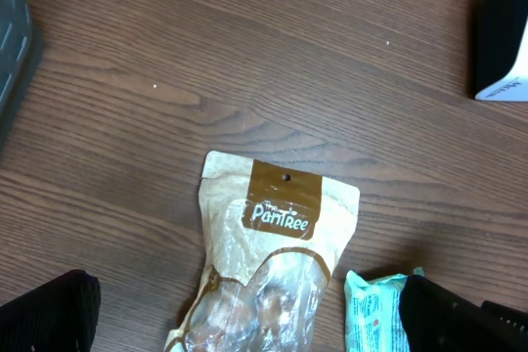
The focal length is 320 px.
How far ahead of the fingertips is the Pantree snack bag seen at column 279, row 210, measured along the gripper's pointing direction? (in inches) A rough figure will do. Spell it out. Seven inches
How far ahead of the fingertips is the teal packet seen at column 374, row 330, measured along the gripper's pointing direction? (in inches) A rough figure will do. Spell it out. Five inches
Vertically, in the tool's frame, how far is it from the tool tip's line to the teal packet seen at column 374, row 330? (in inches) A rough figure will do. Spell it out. Seven inches down
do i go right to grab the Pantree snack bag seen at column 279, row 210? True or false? True
